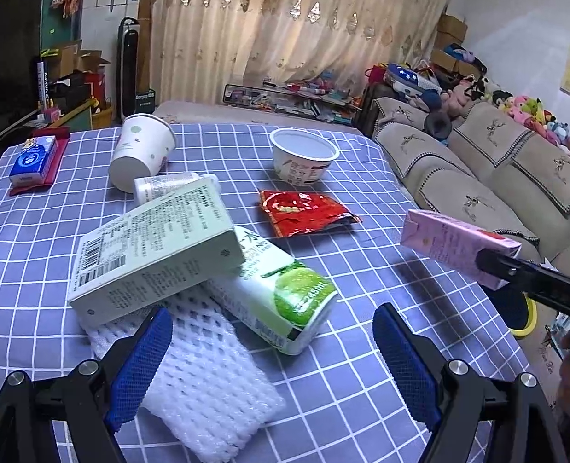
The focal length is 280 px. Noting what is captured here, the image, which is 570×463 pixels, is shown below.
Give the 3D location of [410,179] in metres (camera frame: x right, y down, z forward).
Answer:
(0.775, -0.319, 1.609)

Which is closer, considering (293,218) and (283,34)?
(293,218)

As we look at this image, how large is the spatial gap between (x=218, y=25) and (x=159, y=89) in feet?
2.830

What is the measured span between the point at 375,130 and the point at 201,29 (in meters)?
1.827

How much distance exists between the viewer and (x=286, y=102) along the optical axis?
236.0 cm

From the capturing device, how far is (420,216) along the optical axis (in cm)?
26.1

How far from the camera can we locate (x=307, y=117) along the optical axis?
2351 millimetres

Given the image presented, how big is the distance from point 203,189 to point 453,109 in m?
2.526

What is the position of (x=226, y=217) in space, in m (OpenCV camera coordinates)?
(-0.035, -0.009, 0.166)

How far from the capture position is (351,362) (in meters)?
0.195

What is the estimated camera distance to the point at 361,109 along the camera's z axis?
8.072 ft

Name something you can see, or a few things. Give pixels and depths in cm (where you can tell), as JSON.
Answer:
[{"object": "blue checked cloth", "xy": [341, 438], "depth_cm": 14.8}, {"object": "white bowl", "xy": [304, 160], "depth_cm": 33.0}, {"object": "red wrapper", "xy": [304, 213], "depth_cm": 30.0}, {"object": "blue tissue pack", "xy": [35, 160], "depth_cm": 24.4}, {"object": "tipped paper cup", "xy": [141, 148], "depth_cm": 26.6}, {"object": "small white bottle", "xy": [166, 185]}]

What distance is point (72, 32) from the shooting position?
1.361 meters

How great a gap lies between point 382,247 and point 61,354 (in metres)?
0.324

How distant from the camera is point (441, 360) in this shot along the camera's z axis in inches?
2.82

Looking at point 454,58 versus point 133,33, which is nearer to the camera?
point 133,33

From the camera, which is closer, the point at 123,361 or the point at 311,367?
the point at 123,361

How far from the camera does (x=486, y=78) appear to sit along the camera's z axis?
1.726 meters
